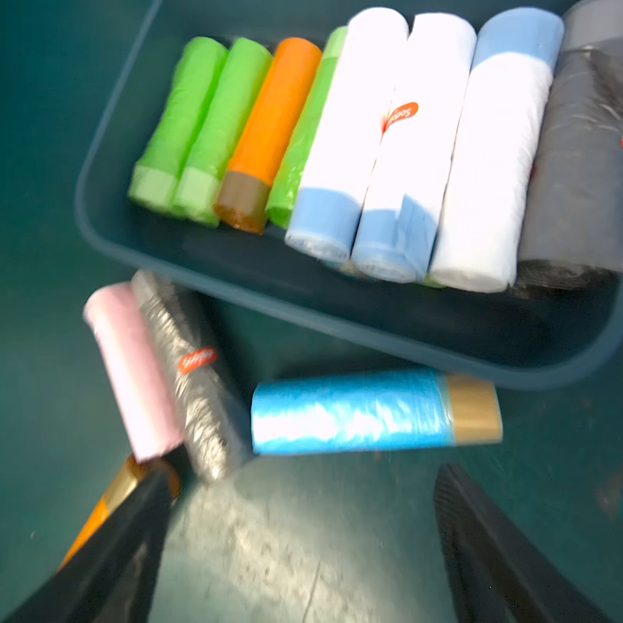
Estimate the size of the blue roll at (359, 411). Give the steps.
Real span ≈ 14.7 cm
Edge pixels: (251, 419), (498, 403)
Apparent span = √((498 - 251)² + (419 - 403)²) = 248 px
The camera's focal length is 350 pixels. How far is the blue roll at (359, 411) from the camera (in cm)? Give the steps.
Depth = focal length · real span / apparent span = 350 · 14.7 / 248 = 20.7 cm
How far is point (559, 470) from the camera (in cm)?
21.7
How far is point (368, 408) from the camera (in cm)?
21.4
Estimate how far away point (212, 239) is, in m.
0.30
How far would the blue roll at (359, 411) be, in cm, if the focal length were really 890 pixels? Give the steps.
Depth = focal length · real span / apparent span = 890 · 14.7 / 248 = 52.8 cm
